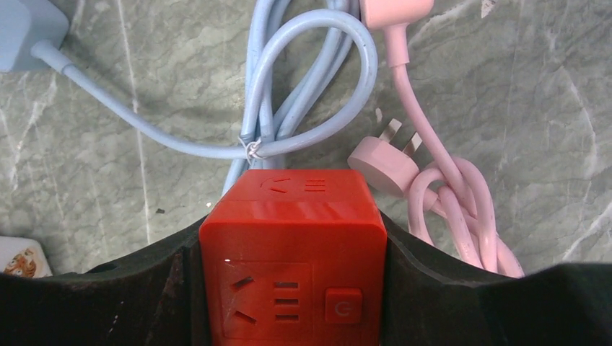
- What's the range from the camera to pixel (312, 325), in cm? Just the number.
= 9.4
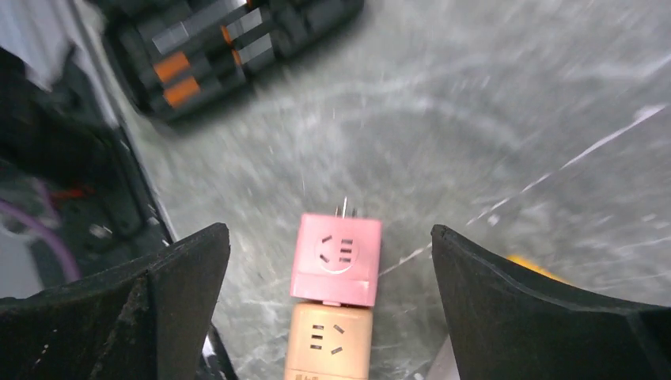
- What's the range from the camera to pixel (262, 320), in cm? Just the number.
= 29.7
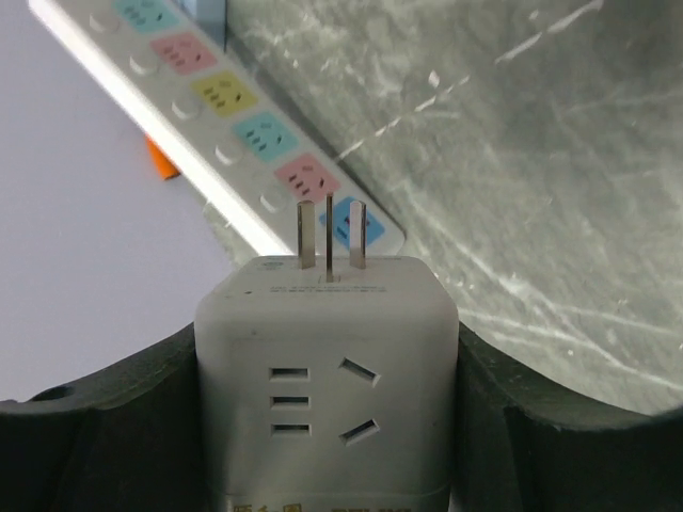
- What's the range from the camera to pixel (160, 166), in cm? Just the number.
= 59.0
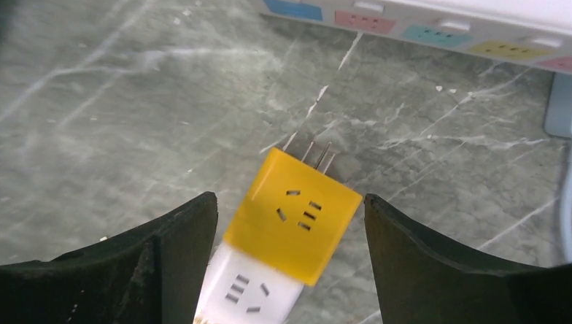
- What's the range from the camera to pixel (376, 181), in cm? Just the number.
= 23.5
